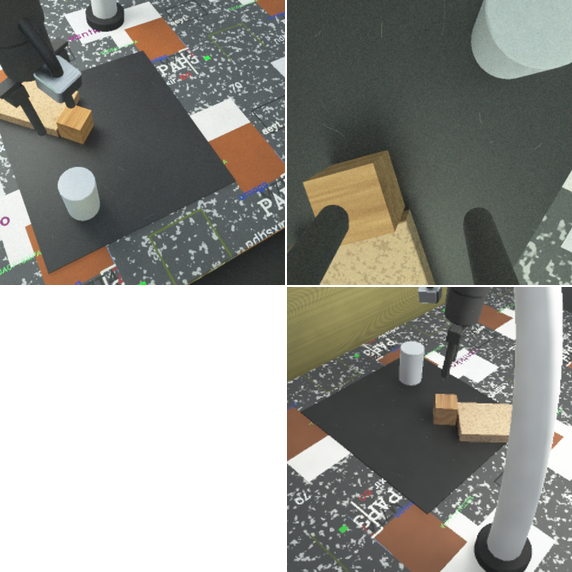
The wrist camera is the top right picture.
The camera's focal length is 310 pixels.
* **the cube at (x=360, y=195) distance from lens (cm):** 18.9
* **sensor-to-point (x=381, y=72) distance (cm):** 22.2
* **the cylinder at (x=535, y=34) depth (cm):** 13.1
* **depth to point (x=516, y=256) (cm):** 23.6
